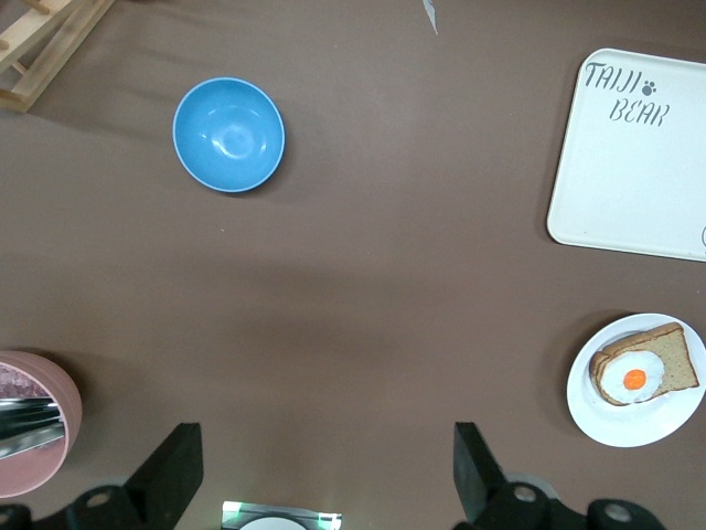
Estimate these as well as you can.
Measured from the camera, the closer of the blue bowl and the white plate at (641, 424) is the blue bowl.
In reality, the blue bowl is 13.4cm wide.
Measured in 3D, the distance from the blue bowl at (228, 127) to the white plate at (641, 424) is 75.9cm.
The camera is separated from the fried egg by 62.9cm.
